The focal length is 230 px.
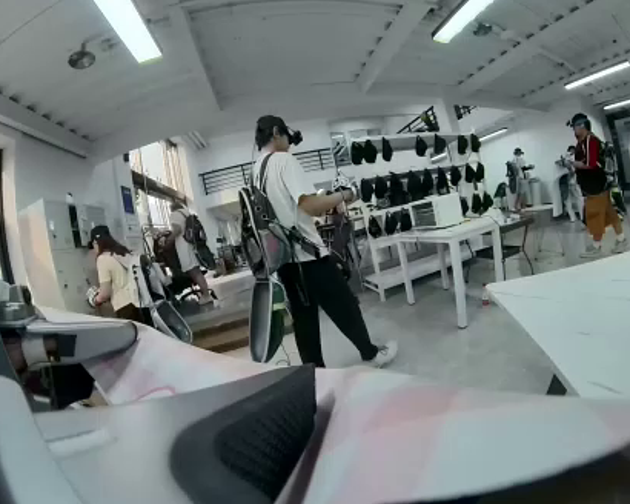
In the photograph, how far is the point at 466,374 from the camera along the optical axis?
3.612 ft

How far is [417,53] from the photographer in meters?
2.174

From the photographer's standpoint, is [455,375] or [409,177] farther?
[409,177]

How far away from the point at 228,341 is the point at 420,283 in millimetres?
2273

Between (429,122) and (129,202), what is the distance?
7.690 meters

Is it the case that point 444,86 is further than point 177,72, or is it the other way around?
point 444,86

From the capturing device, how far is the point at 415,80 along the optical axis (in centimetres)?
281.7

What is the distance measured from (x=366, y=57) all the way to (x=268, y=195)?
2.433 m

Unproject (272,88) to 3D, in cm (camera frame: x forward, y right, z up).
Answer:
(261.1, -56.7, 208.3)

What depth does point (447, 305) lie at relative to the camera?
194.9 centimetres

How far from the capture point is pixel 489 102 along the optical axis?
309.0cm

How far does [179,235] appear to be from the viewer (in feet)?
9.906

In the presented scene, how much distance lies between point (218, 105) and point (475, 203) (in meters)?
3.408

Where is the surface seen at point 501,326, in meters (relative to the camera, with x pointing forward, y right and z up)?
(1.356, 1.365, -0.552)

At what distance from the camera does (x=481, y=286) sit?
2.033 metres

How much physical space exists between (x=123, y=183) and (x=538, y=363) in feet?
18.197

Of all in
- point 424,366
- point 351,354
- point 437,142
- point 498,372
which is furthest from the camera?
point 437,142

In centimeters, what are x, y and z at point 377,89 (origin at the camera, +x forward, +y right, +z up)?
(281.5, 84.0, 229.4)

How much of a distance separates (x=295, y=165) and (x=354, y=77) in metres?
2.491

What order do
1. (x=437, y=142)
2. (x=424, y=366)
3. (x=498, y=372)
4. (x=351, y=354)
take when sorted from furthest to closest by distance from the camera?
(x=437, y=142), (x=351, y=354), (x=424, y=366), (x=498, y=372)

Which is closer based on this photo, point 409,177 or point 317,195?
point 317,195

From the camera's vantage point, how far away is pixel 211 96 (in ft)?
7.089

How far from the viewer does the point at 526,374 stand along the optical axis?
0.890 metres
